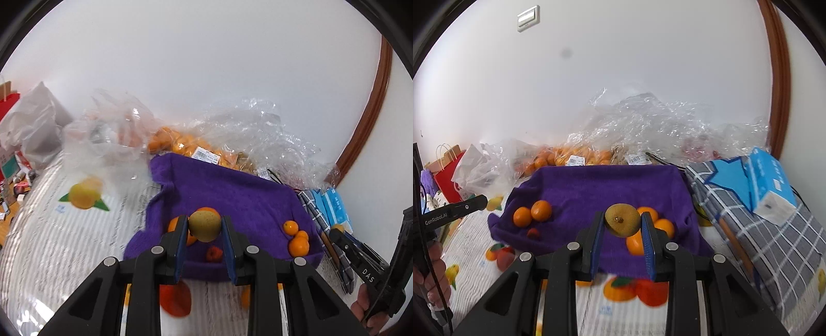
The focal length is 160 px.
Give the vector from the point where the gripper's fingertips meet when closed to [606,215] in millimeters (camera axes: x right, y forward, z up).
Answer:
(-13, -17, 7)

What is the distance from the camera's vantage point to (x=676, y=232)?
217 millimetres

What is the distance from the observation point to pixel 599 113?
42.2 centimetres

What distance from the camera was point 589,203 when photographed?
0.298 metres

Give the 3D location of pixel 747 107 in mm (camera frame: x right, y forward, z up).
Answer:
(392, 348, 215)

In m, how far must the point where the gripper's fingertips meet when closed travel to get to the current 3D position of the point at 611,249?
0.112

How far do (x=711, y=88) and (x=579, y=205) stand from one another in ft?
1.487

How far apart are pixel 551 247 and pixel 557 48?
0.502m

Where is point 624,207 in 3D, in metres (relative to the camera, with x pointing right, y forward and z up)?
(0.002, 0.116, -0.023)

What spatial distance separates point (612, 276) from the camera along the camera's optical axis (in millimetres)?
182

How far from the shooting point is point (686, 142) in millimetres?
385

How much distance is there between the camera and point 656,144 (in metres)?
0.378

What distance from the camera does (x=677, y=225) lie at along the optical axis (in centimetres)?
22.0

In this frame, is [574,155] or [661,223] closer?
[661,223]

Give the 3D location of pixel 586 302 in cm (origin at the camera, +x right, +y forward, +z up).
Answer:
(-4.6, 15.0, -16.0)

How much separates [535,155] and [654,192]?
13.53 inches

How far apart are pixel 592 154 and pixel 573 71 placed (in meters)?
0.252

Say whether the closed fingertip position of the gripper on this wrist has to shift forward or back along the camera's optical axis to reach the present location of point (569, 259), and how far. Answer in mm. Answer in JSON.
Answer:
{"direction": "back", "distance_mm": 63}

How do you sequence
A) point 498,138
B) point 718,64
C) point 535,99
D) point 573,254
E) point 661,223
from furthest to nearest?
point 498,138
point 535,99
point 718,64
point 661,223
point 573,254

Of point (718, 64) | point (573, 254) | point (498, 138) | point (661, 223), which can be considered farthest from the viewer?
point (498, 138)

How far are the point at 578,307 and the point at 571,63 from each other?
1.766 ft

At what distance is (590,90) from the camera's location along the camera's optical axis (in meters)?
0.397

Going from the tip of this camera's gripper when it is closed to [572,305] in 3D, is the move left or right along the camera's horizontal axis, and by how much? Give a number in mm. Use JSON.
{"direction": "left", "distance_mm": 21}

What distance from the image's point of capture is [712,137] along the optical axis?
1.213ft

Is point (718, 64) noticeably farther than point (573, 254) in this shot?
Yes

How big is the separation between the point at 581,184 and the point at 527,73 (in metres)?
0.417

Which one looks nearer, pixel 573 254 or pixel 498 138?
pixel 573 254
